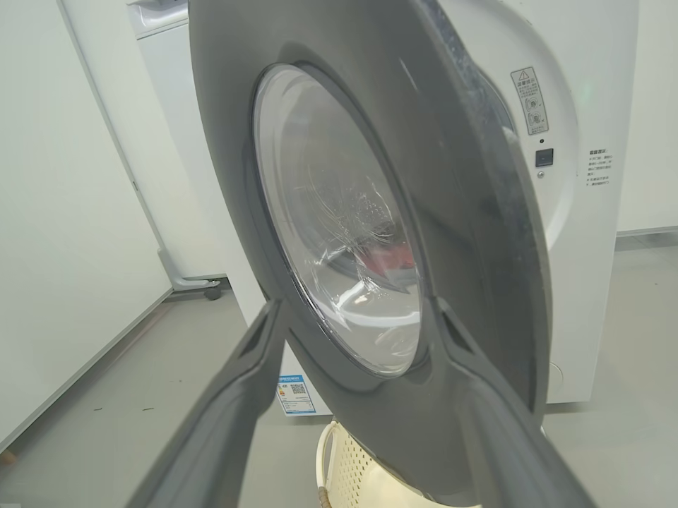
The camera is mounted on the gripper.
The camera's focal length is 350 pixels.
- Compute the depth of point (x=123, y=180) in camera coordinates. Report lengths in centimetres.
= 120.5
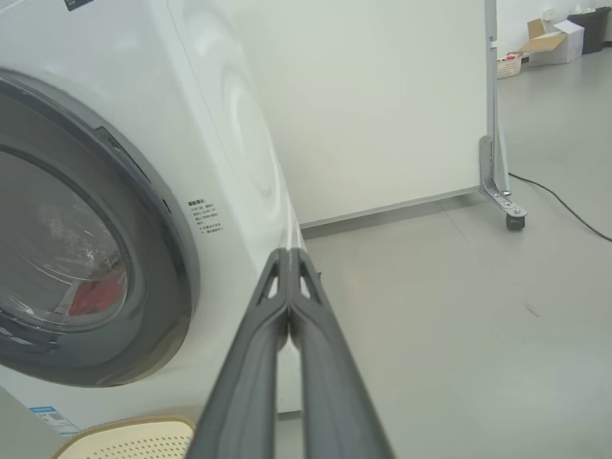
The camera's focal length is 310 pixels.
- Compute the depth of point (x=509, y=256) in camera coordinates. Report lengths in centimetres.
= 84.2
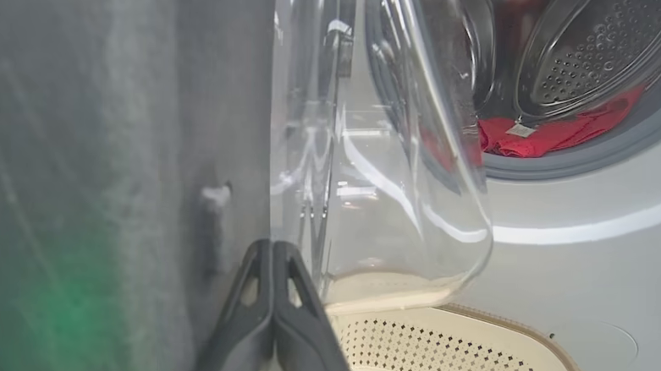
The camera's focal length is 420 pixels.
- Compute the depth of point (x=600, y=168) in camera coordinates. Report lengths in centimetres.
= 46.2
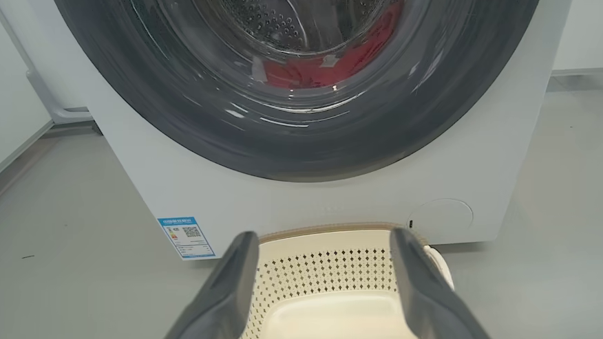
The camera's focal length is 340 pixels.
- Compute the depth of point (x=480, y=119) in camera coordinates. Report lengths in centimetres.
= 42.1
